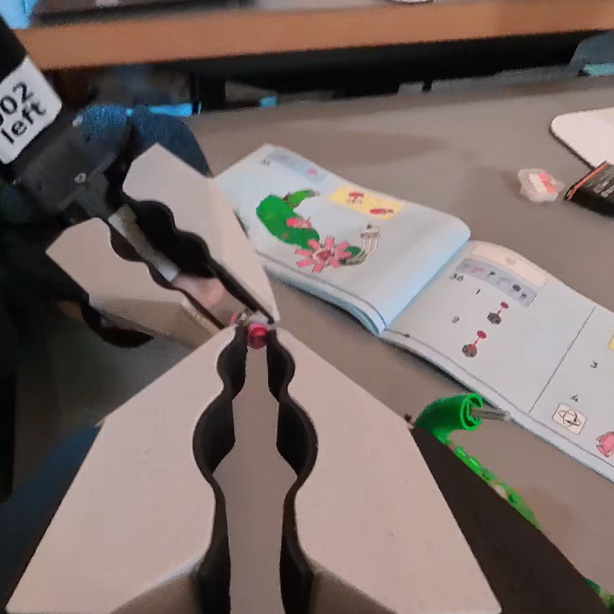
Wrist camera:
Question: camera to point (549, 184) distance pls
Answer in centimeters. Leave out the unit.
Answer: 45.7

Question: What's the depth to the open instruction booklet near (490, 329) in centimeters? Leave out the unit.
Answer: 33.9

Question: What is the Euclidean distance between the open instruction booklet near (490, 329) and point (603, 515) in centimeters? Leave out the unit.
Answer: 12.4

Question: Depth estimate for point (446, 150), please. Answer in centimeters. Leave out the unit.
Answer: 49.7

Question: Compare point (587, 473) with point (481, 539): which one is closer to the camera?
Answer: point (481, 539)

